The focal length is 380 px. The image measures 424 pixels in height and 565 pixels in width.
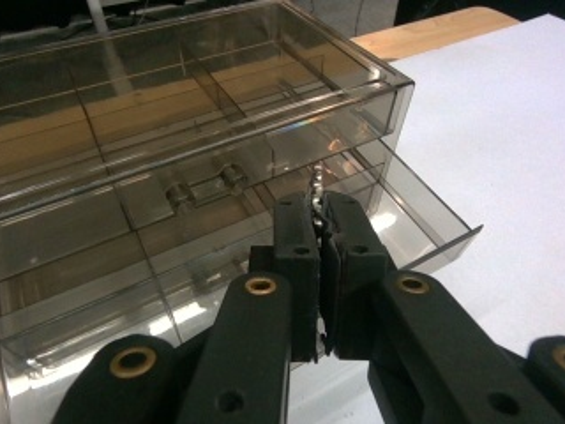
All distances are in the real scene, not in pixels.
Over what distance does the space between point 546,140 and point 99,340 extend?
378mm

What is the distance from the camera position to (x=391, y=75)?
199 mm

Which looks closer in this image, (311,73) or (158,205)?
(158,205)

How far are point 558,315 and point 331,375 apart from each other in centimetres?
14.2

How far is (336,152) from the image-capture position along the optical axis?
0.677 ft

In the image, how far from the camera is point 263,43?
279mm

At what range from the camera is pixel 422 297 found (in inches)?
2.74

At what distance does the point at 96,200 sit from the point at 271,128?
0.255ft

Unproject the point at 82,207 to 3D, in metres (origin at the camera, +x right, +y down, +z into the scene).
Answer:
(-0.077, -0.002, 0.146)

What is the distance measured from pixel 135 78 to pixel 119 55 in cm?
1.6

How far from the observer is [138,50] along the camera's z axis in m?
0.240

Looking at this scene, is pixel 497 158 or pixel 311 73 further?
pixel 497 158

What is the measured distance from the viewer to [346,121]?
0.193 m

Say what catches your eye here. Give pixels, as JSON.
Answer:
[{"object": "chain", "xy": [313, 188]}]

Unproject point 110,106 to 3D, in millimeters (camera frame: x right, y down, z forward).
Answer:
(-110, -67, 242)

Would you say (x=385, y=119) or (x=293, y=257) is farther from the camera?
(x=385, y=119)

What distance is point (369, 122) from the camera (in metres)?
0.204

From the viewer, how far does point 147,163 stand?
150mm
